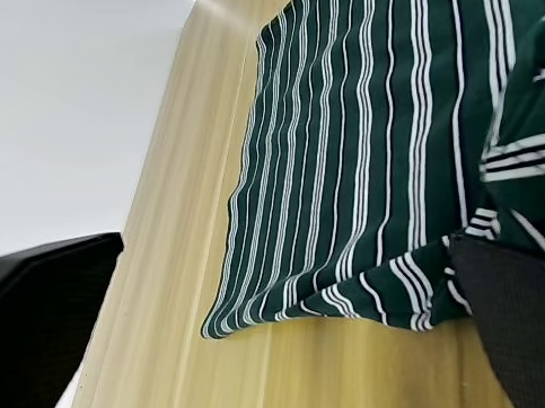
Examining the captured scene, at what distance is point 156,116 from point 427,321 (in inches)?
28.83

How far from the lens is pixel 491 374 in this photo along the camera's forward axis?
102 mm

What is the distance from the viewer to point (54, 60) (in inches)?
25.64

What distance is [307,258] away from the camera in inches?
7.28

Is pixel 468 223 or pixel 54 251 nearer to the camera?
pixel 54 251

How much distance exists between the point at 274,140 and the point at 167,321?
0.21 metres

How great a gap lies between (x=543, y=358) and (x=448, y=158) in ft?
0.29

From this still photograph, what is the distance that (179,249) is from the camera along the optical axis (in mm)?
377

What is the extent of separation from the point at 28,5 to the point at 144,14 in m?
0.22

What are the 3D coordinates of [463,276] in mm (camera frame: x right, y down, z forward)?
(44, 17, 79)

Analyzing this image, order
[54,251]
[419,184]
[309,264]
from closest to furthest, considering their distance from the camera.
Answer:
[54,251] → [419,184] → [309,264]

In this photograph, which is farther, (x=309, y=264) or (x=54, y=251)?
(x=309, y=264)

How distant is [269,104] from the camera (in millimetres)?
293

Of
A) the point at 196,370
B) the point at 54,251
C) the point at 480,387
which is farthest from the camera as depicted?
the point at 196,370

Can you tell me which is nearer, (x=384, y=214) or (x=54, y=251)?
(x=54, y=251)

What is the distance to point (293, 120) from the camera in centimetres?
25.0

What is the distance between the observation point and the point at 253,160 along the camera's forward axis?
11.23 inches

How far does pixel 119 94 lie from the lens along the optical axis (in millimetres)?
705

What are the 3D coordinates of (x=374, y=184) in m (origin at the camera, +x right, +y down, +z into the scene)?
(0.048, -0.009, 0.160)

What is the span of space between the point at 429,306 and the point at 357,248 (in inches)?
1.53

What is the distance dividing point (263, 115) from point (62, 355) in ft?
0.83

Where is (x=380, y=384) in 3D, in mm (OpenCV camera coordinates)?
(42, 70, 131)

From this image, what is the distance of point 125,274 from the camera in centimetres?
55.4
